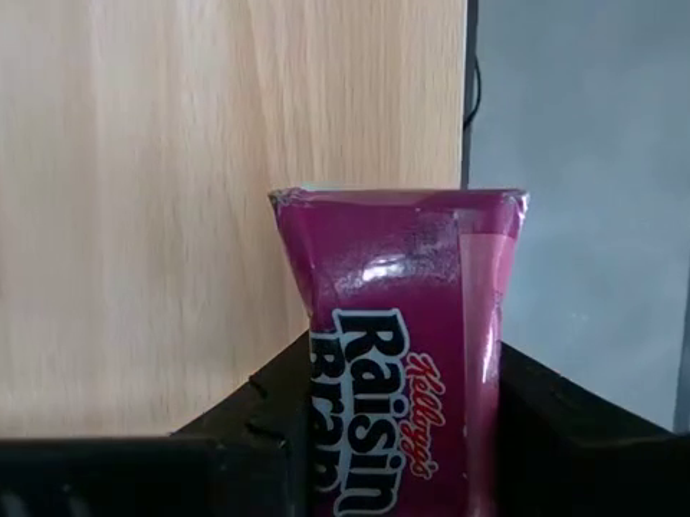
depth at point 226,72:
183 millimetres
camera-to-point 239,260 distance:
193 millimetres
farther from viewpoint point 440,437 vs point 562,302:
point 562,302
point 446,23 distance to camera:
198 millimetres
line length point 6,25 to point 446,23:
168 millimetres
